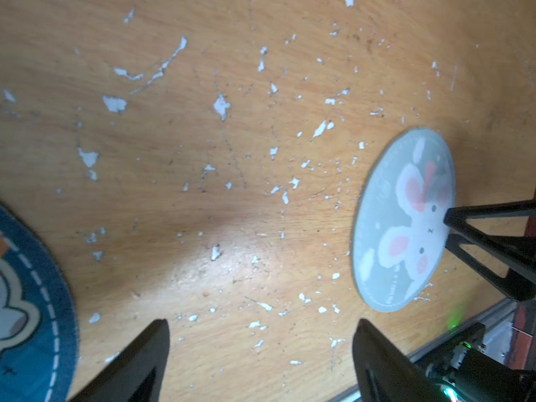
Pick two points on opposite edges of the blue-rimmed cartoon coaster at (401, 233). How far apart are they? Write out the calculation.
Physical size ~ 17.6 cm
Edges: (379, 310), (428, 129)
Size in the image = sqrt((428 - 379)**2 + (310 - 129)**2) = 188 px
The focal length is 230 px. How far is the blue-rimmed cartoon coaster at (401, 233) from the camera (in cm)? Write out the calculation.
Depth = focal length * physical size / size in the image = 230 * 17.6 / 188 = 21.5 cm
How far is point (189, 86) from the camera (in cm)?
11.3
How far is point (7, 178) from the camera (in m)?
0.088
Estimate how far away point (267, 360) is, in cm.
17.0
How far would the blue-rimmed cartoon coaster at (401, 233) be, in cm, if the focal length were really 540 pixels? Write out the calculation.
Depth = focal length * physical size / size in the image = 540 * 17.6 / 188 = 50.6 cm
